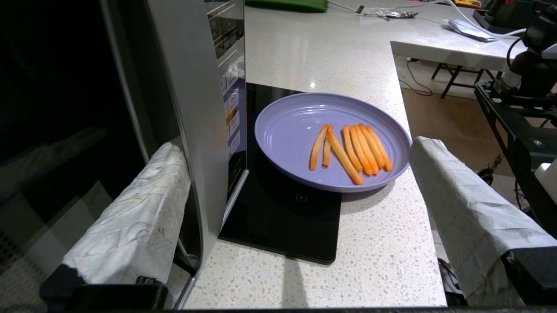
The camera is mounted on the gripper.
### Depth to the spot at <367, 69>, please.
584 mm

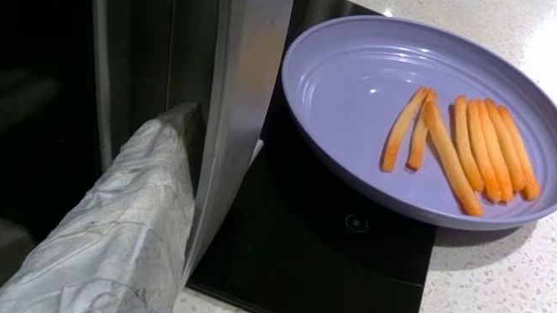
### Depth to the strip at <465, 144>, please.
333 mm

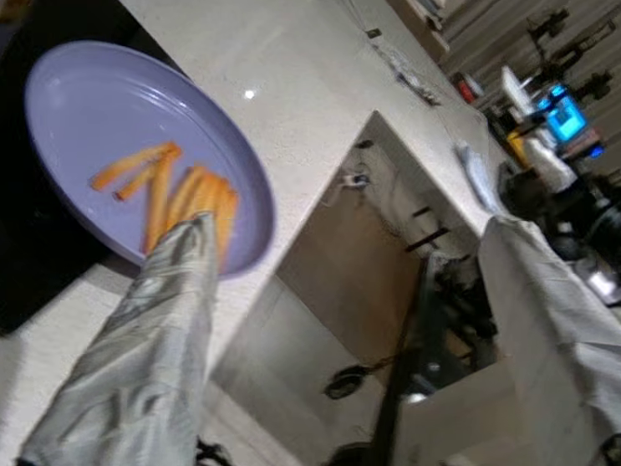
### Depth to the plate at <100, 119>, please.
383 mm

